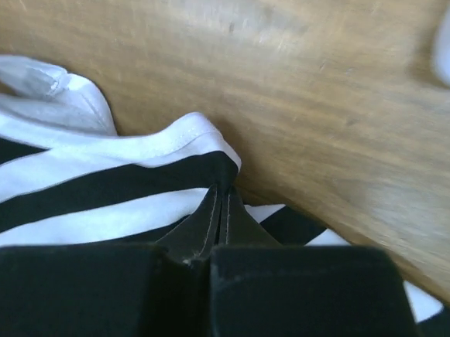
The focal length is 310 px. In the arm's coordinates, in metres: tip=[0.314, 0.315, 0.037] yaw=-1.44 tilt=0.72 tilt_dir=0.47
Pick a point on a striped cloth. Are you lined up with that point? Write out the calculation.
Striped cloth: pixel (70, 182)
Going straight down, the gripper lands at: (234, 183)
Gap right in the picture ≈ -0.089 m
Gap up in the picture ≈ 0.001 m
Picture right, in the arm's axes = (cos(yaw), sin(yaw)) = (cos(-1.44), sin(-1.44)) = (0.130, -0.991)
Picture up, in the arm's axes = (-sin(yaw), cos(yaw)) = (0.991, 0.130)
Move = gap right × picture right + gap up × picture up = -0.089 × (0.130, -0.991) + 0.001 × (0.991, 0.130) = (-0.011, 0.088) m
Target = tip + move = (0.314, 0.315) + (-0.011, 0.088) = (0.303, 0.403) m
Distance to move = √((-0.011)² + 0.088²) = 0.089 m
Lined up (within 0.02 m)? 0.089 ≥ 0.02, so no
